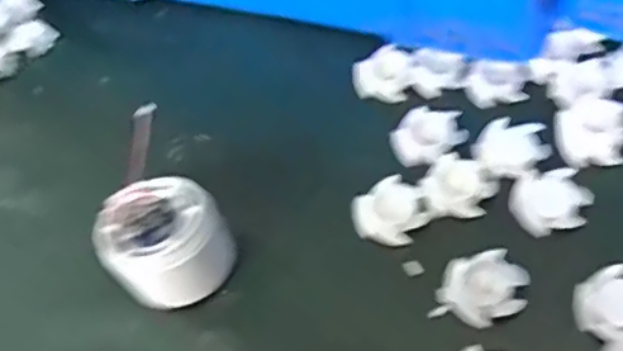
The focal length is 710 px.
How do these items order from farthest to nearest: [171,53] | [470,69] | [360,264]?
[171,53] → [470,69] → [360,264]

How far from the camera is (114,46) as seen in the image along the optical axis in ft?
1.875

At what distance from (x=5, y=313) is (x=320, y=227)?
7.38 inches

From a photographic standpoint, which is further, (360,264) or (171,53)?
(171,53)

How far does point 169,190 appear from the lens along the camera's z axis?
16.33 inches

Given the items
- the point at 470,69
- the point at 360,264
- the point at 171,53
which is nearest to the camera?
the point at 360,264

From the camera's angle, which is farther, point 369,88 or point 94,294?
point 369,88

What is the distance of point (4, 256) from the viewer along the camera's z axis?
474mm

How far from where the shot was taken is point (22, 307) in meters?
0.454

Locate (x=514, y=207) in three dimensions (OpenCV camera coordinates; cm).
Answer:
(11.9, 1.8, 39.9)

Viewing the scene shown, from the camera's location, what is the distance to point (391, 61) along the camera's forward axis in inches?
18.93

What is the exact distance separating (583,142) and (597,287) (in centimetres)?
9.3

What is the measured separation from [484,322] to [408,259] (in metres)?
0.060

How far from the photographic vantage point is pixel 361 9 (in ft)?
1.592

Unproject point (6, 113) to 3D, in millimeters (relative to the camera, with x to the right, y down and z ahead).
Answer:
(-207, -43, 552)

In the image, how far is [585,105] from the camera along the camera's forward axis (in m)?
0.408

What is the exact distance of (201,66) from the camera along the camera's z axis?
1.775 feet

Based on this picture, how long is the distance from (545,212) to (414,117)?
0.110m

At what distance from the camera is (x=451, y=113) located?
446mm

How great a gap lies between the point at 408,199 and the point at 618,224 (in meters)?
0.124

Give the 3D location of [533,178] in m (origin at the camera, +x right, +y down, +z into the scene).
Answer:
(0.132, 0.001, 0.406)

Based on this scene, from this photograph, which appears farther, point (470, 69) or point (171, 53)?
point (171, 53)

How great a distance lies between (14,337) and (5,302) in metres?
0.025
